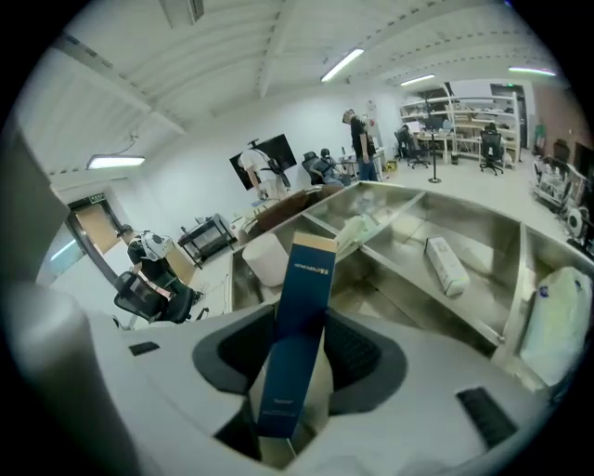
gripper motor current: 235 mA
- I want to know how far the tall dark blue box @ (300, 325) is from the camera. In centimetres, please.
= 9.5
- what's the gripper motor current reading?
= 235 mA
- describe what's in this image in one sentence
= A fisheye gripper view of a dark blue box held over a divided metal bin, with people, chairs and shelves in a white-walled workspace behind.
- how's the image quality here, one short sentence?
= It's bright but a bit soft, with strong fisheye distortion and black corners.
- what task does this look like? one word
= Sorting
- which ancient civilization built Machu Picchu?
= The Inca
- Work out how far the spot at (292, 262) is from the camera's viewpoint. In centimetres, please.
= 10.8
